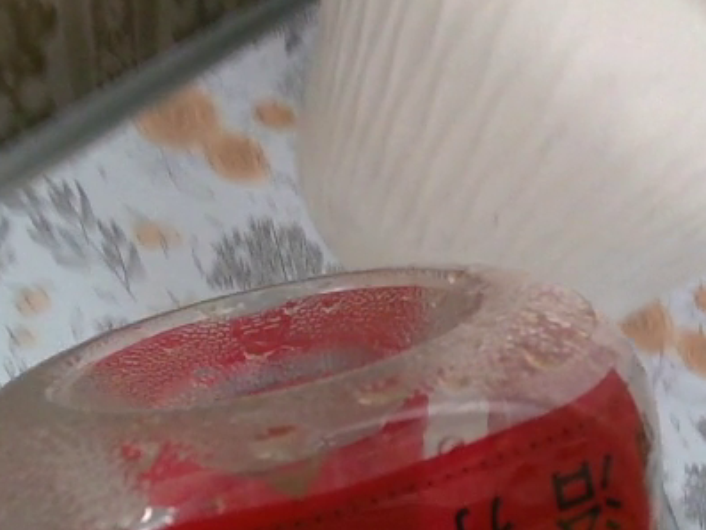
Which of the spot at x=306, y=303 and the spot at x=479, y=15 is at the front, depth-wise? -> The spot at x=306, y=303
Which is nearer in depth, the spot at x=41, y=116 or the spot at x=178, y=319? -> The spot at x=178, y=319
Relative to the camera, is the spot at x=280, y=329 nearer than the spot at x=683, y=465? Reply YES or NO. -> YES
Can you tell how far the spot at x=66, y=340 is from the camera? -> 11.9 inches
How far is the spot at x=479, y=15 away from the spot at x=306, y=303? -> 5.0 inches
